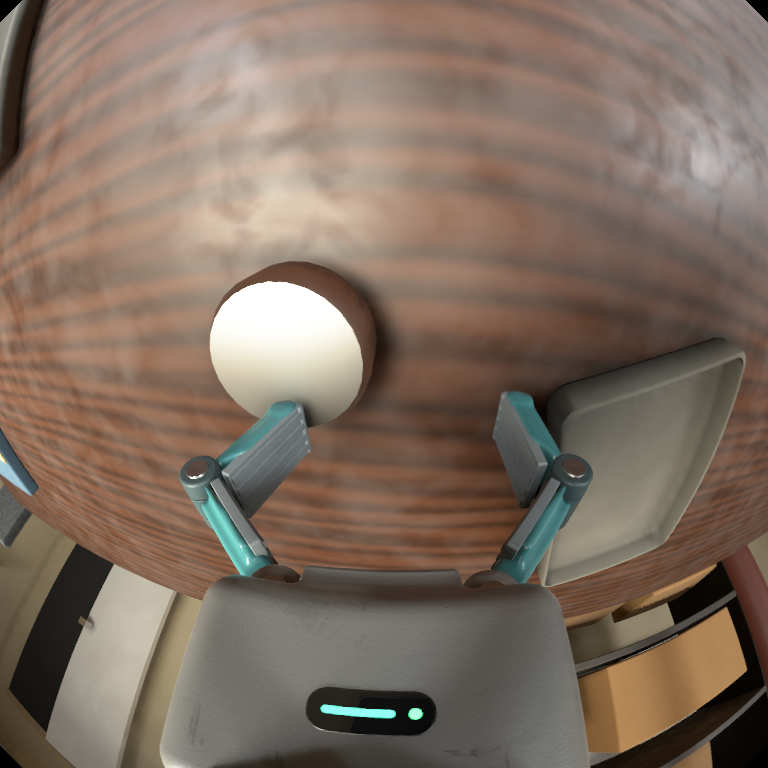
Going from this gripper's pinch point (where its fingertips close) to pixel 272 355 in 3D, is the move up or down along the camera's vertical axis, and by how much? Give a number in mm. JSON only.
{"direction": "up", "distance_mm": 25}

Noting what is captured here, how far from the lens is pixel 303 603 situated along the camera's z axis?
0.149ft

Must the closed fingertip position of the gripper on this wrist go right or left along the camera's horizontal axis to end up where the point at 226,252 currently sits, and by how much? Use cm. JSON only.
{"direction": "left", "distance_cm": 7.1}

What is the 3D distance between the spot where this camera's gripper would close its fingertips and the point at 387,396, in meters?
0.018

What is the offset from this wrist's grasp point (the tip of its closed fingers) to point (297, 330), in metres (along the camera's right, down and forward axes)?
(-0.034, -0.033, -0.026)

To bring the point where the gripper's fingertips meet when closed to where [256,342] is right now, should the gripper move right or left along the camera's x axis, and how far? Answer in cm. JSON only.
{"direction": "left", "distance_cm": 5.1}

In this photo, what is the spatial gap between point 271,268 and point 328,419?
2.56 inches

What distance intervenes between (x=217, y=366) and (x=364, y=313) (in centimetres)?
6.5

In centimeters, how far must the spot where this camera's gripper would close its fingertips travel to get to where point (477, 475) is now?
7.8

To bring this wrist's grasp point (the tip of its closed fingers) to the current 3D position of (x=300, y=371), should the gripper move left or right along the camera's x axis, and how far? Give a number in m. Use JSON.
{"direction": "left", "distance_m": 0.035}

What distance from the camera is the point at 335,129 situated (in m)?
0.091

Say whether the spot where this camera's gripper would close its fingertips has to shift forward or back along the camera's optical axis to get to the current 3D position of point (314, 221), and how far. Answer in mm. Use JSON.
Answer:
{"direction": "back", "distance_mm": 25}

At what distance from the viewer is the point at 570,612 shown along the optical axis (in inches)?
13.90

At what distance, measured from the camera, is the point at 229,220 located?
0.361 ft

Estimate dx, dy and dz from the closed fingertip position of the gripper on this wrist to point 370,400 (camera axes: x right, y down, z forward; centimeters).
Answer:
(-1.0, -0.6, 1.8)

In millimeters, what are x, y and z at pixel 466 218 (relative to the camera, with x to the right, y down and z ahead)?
(31, -63, 107)

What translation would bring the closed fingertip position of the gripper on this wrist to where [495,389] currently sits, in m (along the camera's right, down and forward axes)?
(0.050, -0.011, 0.010)

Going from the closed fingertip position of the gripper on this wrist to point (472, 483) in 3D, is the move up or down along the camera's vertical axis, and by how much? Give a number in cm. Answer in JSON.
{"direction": "down", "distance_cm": 4.7}

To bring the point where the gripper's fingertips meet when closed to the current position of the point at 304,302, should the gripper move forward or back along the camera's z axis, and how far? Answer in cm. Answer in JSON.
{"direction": "back", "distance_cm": 3.1}

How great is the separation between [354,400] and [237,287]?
0.063 m
